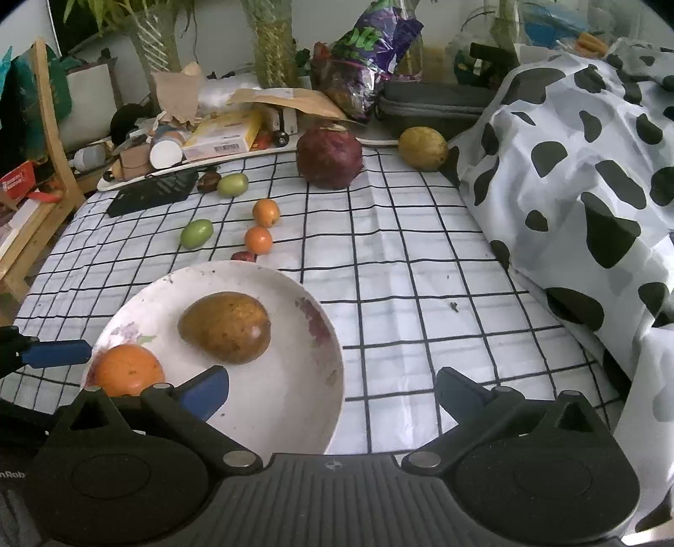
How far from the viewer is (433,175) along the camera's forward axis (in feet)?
1.18

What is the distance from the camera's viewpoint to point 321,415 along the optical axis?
0.576ft

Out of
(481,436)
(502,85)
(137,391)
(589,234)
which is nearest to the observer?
(481,436)

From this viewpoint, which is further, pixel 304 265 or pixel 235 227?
pixel 235 227

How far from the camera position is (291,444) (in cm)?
17.3

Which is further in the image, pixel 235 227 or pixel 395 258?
pixel 235 227

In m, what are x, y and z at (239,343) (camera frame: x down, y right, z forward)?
(0.032, -0.060, 0.193)

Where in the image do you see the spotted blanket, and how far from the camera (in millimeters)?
(590, 168), 226 millimeters

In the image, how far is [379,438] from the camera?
0.591 feet

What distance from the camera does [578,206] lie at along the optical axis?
206 millimetres

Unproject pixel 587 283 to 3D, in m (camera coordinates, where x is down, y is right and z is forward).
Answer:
(-0.007, 0.198, 0.187)

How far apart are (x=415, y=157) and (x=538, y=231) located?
0.18m

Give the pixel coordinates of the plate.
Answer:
(294, 378)

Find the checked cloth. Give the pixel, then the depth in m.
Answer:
(400,260), 0.271 m

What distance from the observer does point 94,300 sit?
27.7 centimetres

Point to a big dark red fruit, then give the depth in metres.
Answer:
[329, 158], 0.309 metres

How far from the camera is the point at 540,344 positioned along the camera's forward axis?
208 millimetres

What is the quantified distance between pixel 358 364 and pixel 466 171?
0.26m

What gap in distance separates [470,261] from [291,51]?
0.47 m

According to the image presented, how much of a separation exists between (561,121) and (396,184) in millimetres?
228

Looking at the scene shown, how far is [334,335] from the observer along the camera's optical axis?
193 millimetres
